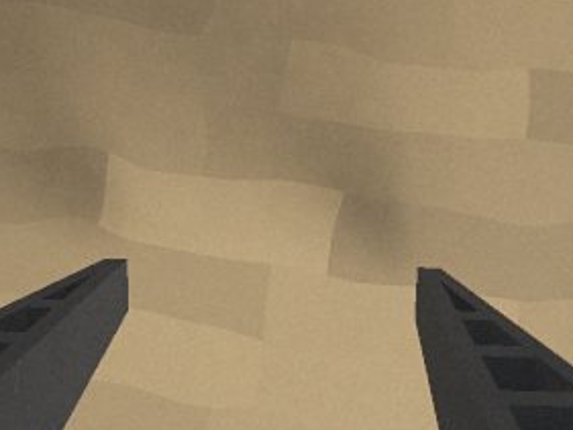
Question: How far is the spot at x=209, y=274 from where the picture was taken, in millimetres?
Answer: 164 mm.

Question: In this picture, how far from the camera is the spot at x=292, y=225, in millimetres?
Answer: 161 mm.

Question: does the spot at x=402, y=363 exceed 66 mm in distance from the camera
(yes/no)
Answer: Yes.

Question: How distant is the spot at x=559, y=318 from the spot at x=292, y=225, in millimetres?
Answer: 60 mm.

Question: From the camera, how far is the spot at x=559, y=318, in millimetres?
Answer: 155 mm.

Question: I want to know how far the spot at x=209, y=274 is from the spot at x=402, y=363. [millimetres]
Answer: 46 mm.

